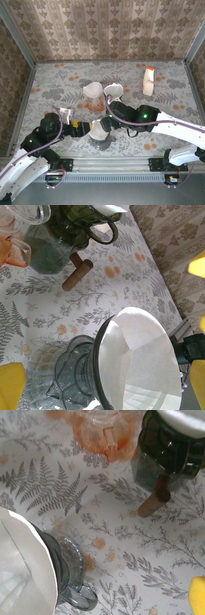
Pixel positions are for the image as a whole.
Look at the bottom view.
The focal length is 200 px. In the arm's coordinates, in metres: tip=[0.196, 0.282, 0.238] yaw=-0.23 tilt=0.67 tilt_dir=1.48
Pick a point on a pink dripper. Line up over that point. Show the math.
Pink dripper: at (102, 422)
Spot straight below the gripper: (102, 566)
Gap right in the picture: about 0.010 m
Gap up in the picture: about 0.180 m
Picture right, in the arm's axes = (cos(yaw), sin(yaw)) = (cos(-0.23), sin(-0.23)) = (0.974, -0.228)
Picture up, in the arm's axes = (-sin(yaw), cos(yaw)) = (0.228, 0.974)
Move = gap right * picture right + gap up * picture up = 0.010 * (0.974, -0.228) + 0.180 * (0.228, 0.974) = (0.051, 0.173) m
Target = tip + move = (0.196, 0.282) + (0.051, 0.173) = (0.247, 0.455) m
Distance to move = sqrt(0.051^2 + 0.173^2) = 0.180 m
Lined up before the move (within 0.02 m)? 0.180 >= 0.02, so no
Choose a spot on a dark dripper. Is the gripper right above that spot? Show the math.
Dark dripper: at (178, 453)
Spot straight below the gripper: (102, 566)
Gap right in the picture: about 0.080 m
Gap up in the picture: about 0.109 m
Picture right, in the arm's axes = (cos(yaw), sin(yaw)) = (cos(-0.23), sin(-0.23)) = (0.974, -0.228)
Picture up, in the arm's axes = (-sin(yaw), cos(yaw)) = (0.228, 0.974)
Move = gap right * picture right + gap up * picture up = 0.080 * (0.974, -0.228) + 0.109 * (0.228, 0.974) = (0.103, 0.088) m
Target = tip + move = (0.196, 0.282) + (0.103, 0.088) = (0.299, 0.370) m
Distance to move = sqrt(0.103^2 + 0.088^2) = 0.135 m
Lined up (within 0.02 m)? 0.135 >= 0.02, so no
